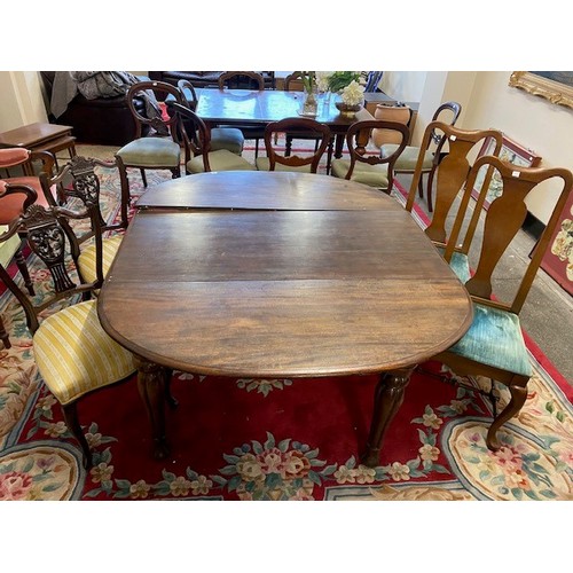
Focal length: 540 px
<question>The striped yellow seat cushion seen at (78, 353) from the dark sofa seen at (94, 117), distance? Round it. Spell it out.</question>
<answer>three hundred eighteen centimetres</answer>
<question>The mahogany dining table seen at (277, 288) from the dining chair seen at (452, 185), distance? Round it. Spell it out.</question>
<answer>one hundred twelve centimetres</answer>
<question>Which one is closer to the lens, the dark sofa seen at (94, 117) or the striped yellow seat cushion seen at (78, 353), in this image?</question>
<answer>the striped yellow seat cushion</answer>
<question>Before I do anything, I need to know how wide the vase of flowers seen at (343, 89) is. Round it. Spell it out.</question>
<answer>thirty-four centimetres</answer>
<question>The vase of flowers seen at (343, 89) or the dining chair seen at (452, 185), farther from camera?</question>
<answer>the vase of flowers</answer>
